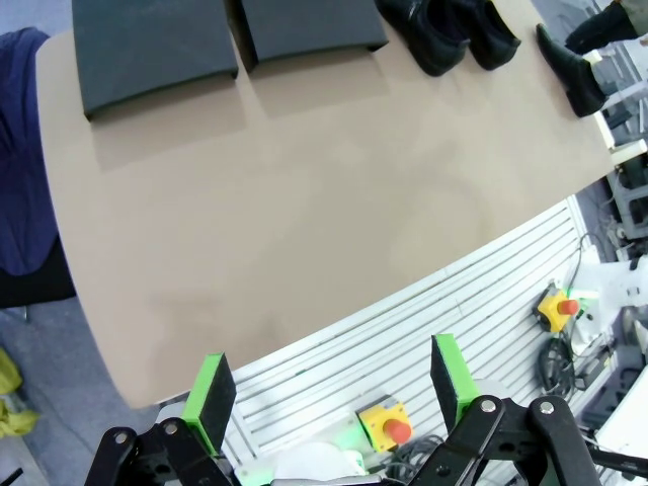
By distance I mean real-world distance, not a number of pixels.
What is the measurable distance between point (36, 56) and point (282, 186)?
0.478 m

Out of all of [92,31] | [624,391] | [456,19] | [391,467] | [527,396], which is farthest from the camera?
[624,391]

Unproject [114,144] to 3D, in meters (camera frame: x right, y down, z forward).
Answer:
(-0.289, -0.144, 0.436)

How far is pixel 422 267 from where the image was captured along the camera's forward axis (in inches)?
21.49

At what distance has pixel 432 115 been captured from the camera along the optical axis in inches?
23.17

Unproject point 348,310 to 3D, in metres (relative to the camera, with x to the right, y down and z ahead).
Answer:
(0.033, 0.085, 0.504)

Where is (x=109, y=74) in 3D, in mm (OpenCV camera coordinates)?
(-275, -224, 377)

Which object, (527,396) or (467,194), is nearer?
(467,194)

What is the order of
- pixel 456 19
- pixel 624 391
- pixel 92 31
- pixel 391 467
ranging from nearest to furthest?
pixel 92 31
pixel 456 19
pixel 391 467
pixel 624 391

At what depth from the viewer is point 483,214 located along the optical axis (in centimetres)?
59.4

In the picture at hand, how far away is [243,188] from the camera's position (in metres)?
0.482

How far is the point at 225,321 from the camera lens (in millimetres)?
456

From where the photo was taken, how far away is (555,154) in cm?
68.1

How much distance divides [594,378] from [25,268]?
5.189 feet

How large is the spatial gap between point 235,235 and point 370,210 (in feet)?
0.645

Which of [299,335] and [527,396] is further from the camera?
[527,396]

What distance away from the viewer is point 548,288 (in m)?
0.797

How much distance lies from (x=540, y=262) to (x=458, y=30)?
578 mm

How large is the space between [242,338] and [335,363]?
233 millimetres

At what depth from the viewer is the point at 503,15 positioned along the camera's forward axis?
2.323 feet

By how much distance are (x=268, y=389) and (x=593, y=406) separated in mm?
2299

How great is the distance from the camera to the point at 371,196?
534 mm

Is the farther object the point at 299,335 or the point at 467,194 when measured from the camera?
the point at 467,194
